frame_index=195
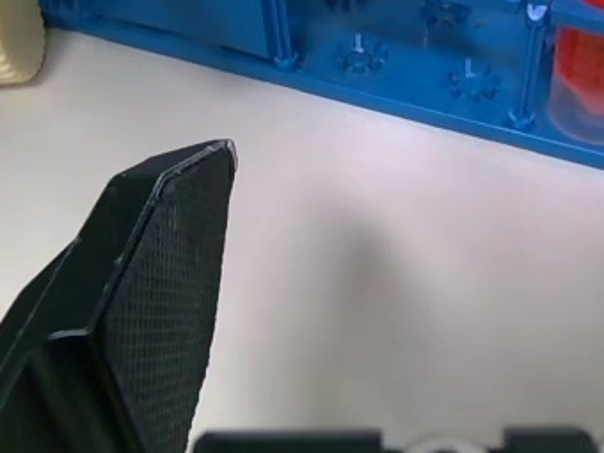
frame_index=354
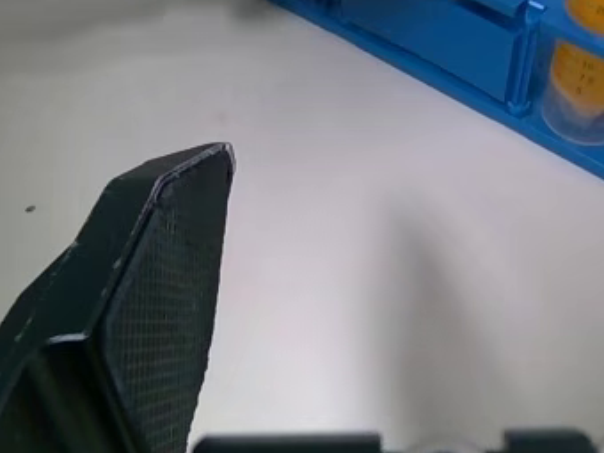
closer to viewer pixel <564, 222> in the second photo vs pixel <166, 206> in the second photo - Pixel <166, 206> in the second photo.
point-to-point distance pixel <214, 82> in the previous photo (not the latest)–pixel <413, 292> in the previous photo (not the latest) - 9 cm.
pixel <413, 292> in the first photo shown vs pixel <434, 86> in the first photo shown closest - Pixel <413, 292> in the first photo shown.
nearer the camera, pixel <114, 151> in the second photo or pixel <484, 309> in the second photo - Pixel <484, 309> in the second photo.
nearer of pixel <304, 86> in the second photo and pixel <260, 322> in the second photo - Pixel <260, 322> in the second photo.
